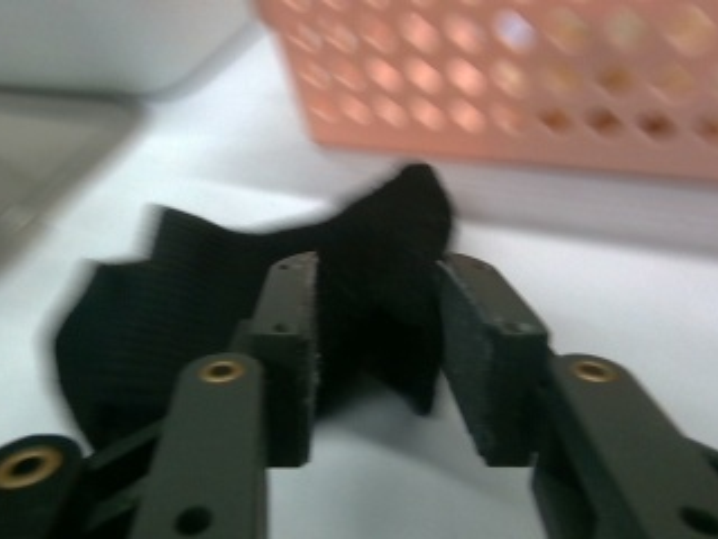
Relative to the camera, the black cloth at (169, 293) sits at a depth of 0.141m.
Of the spot at (37, 497) and the spot at (41, 176), nearest the camera position is the spot at (37, 497).
Between the black cloth at (169, 293) and the spot at (528, 337), the distance is 0.106m.
